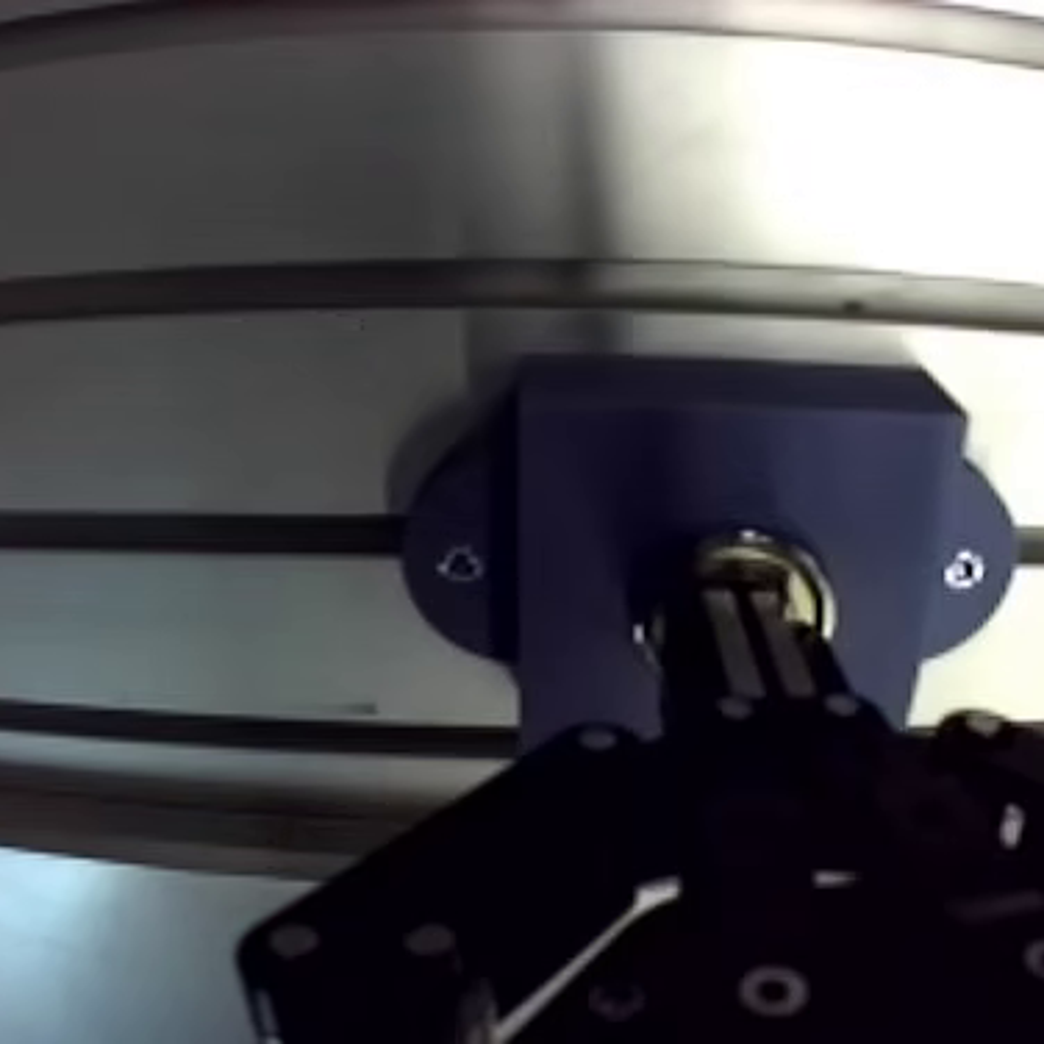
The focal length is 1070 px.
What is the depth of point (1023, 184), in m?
0.17
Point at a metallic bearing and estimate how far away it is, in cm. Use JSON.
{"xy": [806, 590], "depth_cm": 17.5}
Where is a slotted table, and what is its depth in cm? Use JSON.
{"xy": [73, 390], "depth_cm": 19.3}
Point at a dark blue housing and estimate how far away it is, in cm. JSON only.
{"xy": [726, 459], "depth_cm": 17.2}
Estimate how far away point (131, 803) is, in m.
0.24
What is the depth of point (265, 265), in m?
0.19
